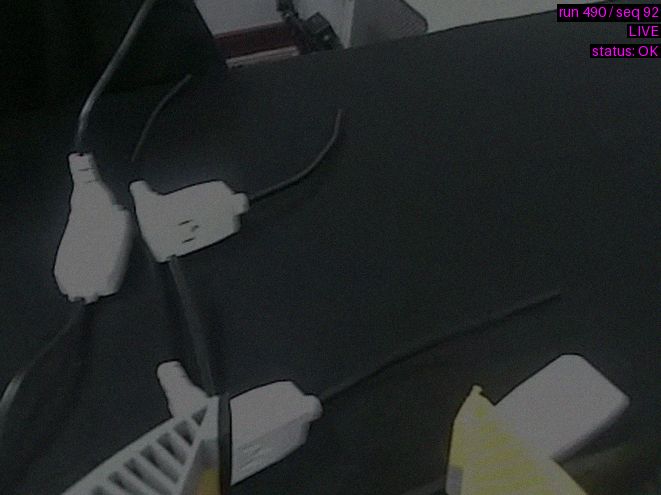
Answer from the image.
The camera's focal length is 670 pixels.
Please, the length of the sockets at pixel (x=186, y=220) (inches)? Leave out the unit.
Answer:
2.1
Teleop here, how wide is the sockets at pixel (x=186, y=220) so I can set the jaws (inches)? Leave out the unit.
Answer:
1.3
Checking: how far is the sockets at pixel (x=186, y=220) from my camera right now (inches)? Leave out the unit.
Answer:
13.6
